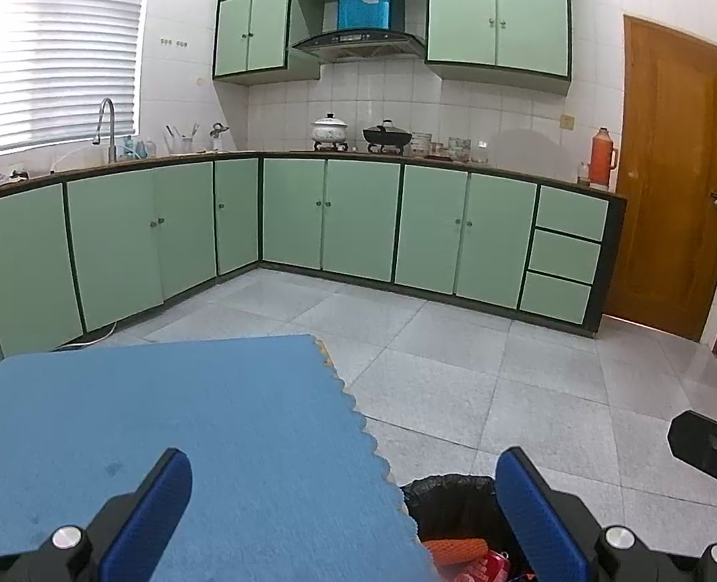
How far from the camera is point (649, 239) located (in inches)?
83.20

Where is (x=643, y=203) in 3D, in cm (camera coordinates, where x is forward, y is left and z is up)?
(207.6, -174.0, 59.6)

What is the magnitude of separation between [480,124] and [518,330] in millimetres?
1303

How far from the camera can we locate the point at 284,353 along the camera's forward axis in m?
0.561

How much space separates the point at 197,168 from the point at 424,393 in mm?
1569

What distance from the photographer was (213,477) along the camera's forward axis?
1.104 ft

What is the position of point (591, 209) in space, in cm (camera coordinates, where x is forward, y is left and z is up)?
(177.4, -113.1, 43.1)

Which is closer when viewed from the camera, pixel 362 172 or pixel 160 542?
pixel 160 542

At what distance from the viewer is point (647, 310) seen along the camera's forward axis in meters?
2.215

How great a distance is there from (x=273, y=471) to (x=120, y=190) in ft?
5.445

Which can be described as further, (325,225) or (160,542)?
(325,225)

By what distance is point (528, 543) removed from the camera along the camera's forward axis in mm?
82

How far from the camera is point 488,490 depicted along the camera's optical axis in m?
0.603

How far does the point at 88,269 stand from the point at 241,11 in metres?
2.032

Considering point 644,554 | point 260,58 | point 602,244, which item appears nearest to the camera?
point 644,554

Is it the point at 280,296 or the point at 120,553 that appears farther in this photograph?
the point at 280,296

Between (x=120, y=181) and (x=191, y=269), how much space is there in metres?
0.663

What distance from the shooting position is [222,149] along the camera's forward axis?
2.773 meters

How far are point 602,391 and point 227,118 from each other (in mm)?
2894

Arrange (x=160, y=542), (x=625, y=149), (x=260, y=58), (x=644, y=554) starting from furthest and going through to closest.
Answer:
1. (x=260, y=58)
2. (x=625, y=149)
3. (x=160, y=542)
4. (x=644, y=554)

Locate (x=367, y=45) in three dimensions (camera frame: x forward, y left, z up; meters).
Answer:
(2.159, -0.063, 1.468)

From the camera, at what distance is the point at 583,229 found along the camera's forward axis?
5.977 feet

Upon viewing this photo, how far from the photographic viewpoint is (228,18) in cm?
235.3
